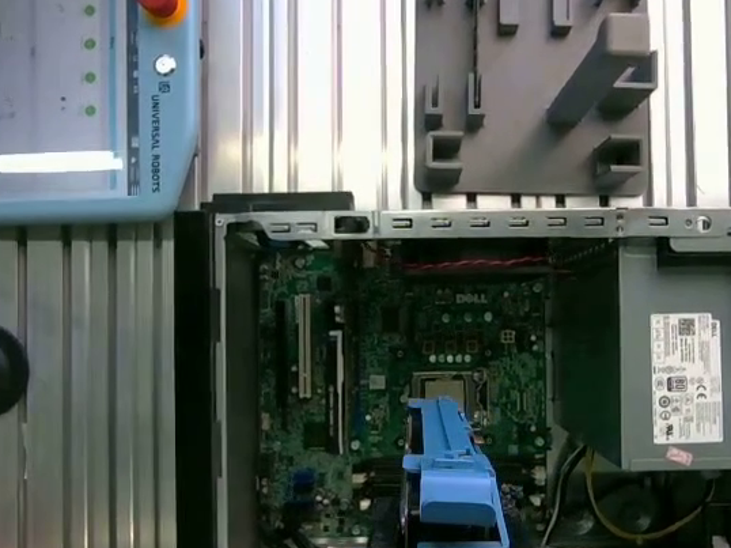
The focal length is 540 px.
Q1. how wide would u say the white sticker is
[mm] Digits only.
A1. 42

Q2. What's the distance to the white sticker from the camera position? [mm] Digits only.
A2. 320

